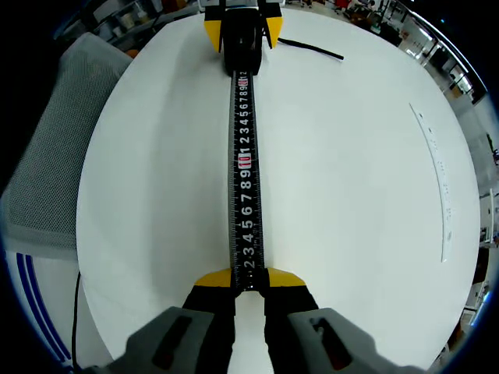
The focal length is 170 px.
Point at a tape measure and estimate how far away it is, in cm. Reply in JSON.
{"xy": [245, 199], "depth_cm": 11.8}
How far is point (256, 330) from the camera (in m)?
0.112
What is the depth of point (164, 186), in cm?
14.1
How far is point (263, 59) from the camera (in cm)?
17.5
